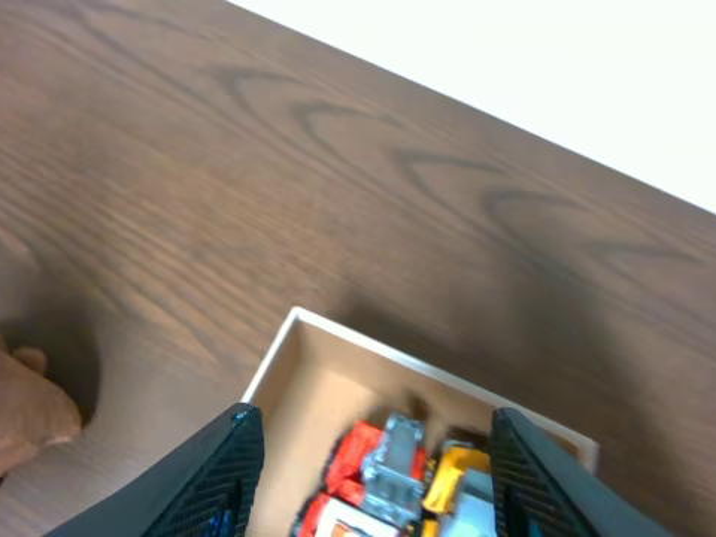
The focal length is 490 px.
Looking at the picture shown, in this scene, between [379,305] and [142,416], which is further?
[379,305]

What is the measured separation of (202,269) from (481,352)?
23.3 cm

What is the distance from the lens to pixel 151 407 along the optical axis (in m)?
0.345

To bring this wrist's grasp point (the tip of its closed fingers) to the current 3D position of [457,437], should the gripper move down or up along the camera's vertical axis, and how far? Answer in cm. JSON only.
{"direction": "down", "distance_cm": 8.6}

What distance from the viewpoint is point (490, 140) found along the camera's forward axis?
0.478 m

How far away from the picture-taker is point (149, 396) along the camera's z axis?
0.348 meters

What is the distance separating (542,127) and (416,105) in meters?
0.128

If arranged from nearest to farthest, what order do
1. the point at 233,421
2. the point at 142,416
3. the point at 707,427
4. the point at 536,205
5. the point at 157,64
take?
the point at 233,421
the point at 142,416
the point at 707,427
the point at 536,205
the point at 157,64

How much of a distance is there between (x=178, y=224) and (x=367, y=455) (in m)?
0.249

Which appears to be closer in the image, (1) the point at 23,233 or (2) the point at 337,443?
(2) the point at 337,443

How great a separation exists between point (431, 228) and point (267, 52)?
258 millimetres

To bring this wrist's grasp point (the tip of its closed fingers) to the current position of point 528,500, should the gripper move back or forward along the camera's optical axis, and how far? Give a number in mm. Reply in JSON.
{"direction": "back", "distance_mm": 18}

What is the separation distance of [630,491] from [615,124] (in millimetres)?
312

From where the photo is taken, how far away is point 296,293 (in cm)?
39.1

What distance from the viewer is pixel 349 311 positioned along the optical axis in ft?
1.276

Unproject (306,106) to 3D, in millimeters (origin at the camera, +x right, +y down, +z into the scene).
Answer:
(-50, -159, 477)

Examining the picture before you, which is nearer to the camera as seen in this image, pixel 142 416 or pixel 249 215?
pixel 142 416

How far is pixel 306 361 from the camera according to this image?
363 mm

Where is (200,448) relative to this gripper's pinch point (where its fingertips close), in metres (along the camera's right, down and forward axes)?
(-0.028, -0.005, -0.016)

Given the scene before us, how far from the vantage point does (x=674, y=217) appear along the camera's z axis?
1.503 feet

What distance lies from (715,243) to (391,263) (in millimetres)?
317

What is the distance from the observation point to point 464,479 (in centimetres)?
27.6

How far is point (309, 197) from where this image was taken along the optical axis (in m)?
0.431

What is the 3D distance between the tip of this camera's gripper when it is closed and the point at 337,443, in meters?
0.265

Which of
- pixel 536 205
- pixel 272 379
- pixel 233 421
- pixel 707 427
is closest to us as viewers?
pixel 233 421

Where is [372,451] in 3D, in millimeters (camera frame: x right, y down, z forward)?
(8, 106, 282)

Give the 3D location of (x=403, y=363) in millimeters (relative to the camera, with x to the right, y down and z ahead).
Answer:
(27, 56, 286)
